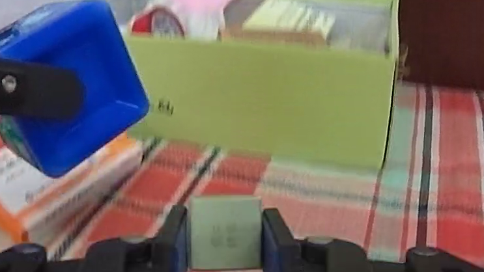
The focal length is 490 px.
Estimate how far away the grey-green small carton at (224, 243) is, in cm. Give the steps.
Real size ≈ 2.1 cm
Edges: (224, 195), (224, 270)
Size in the image = 270 - 195 = 75 px
Depth = focal length · real size / size in the image = 490 · 2.1 / 75 = 13.7 cm
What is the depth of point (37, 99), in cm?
13.7
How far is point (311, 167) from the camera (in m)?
0.336
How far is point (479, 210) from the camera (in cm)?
27.9
